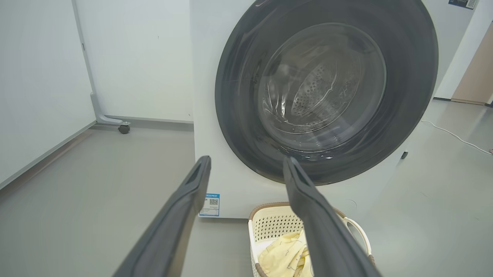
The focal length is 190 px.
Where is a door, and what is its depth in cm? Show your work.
Pixel: (239, 96)
Edge pixels: (215, 92), (432, 92)
Apparent span = 432 − 215 = 217 px
Physical span ≈ 47.2 cm
Distance = focal length × physical span / apparent span = 190 × 47.2 / 217 = 41.3 cm
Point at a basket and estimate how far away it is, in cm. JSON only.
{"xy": [269, 226], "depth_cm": 57.9}
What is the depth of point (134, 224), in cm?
61.0
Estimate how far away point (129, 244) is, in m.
0.54
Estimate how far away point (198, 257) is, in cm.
53.4
